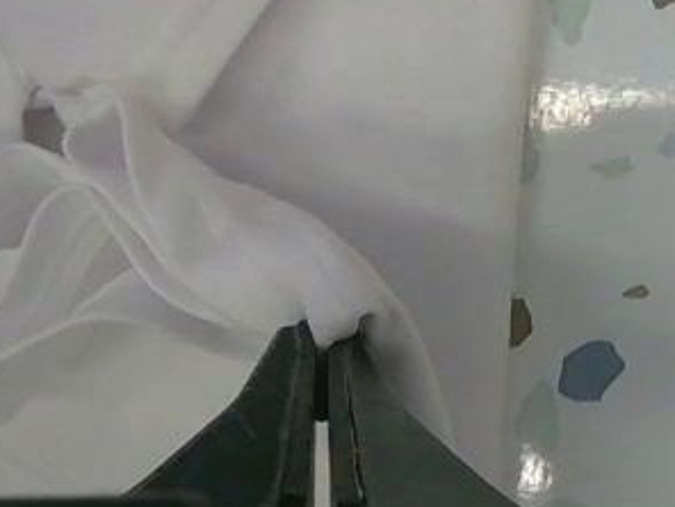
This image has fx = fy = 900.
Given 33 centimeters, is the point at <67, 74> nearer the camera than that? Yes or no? Yes.
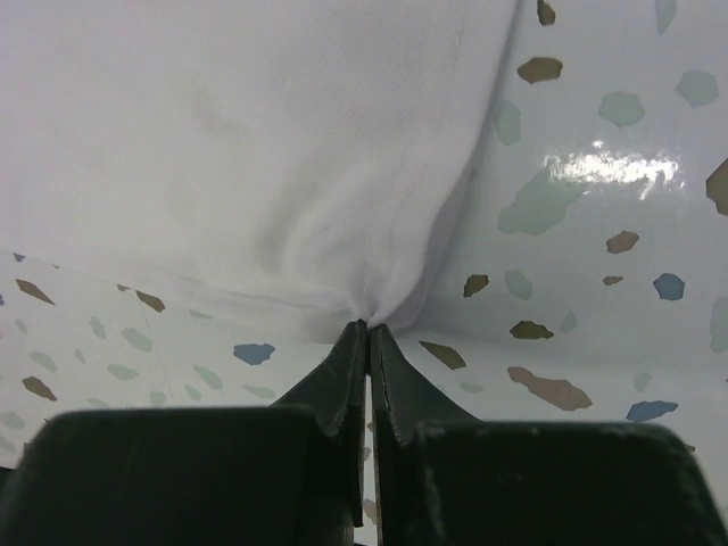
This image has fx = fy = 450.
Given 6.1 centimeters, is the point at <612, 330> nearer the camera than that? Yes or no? No.
